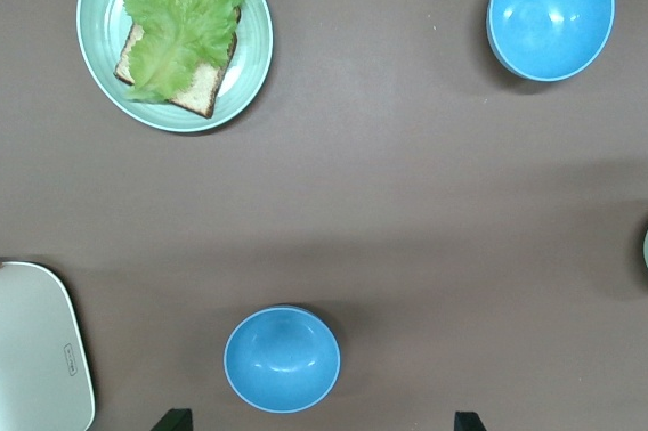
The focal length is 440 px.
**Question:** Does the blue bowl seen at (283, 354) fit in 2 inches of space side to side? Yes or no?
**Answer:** No.

